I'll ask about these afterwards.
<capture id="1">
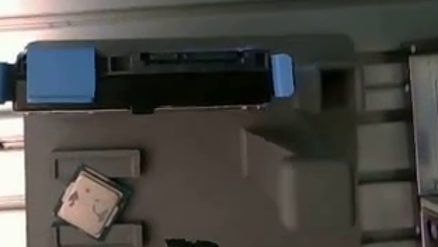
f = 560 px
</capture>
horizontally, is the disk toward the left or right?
Left
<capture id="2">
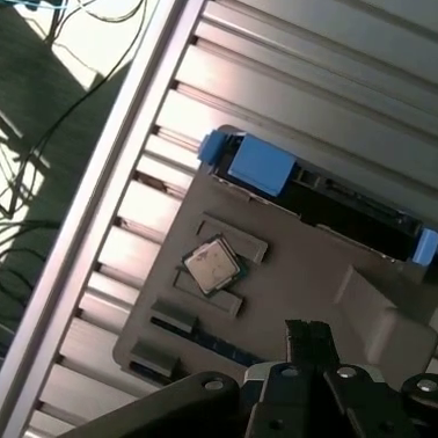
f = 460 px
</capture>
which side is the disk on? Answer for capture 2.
Right
